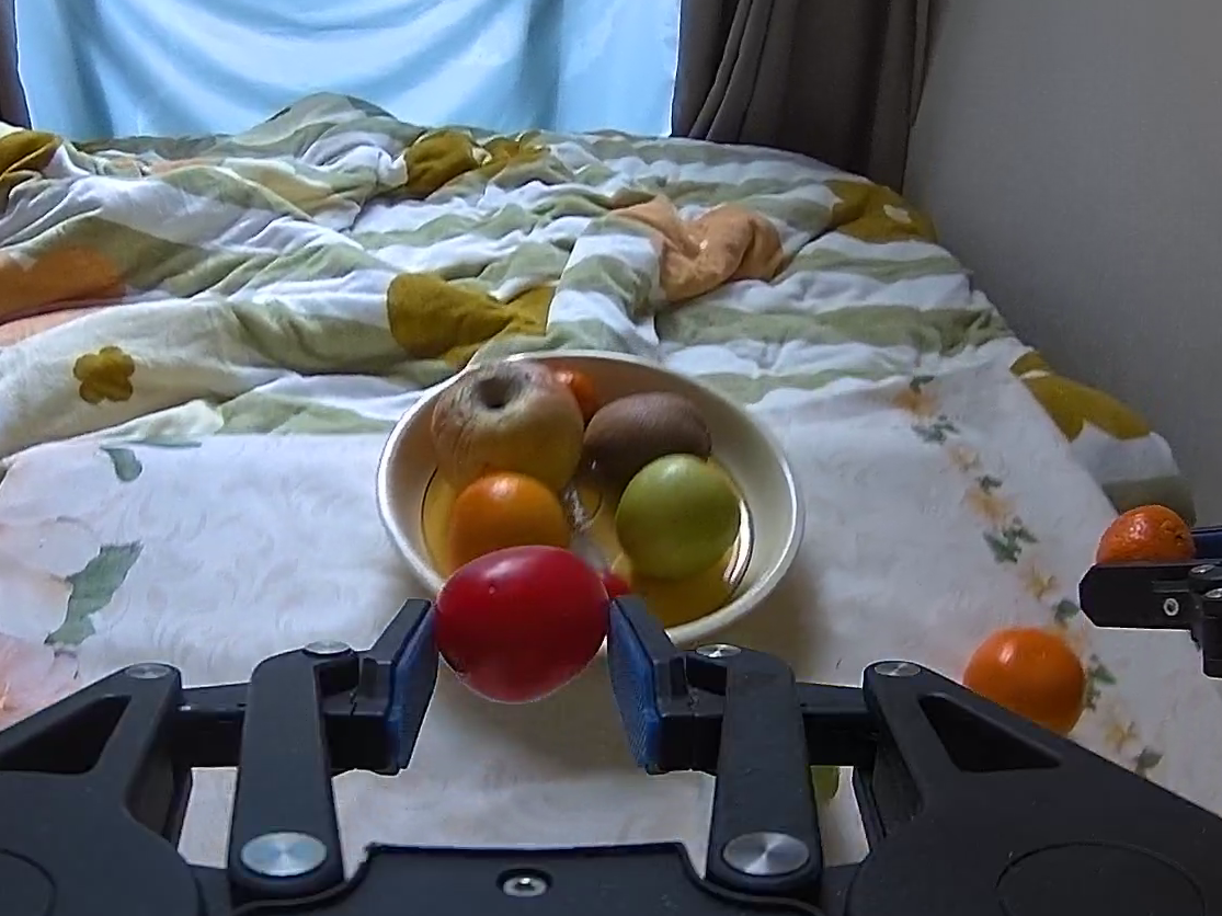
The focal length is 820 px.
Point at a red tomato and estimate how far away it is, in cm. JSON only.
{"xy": [521, 619], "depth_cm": 13.6}
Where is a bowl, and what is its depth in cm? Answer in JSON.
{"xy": [745, 451], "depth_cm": 40.8}
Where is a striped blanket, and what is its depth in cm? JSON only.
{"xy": [3, 294], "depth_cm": 78.9}
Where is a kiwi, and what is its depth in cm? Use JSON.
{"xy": [648, 426], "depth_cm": 38.8}
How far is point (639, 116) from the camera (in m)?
1.56
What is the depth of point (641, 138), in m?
1.32
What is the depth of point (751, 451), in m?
0.41
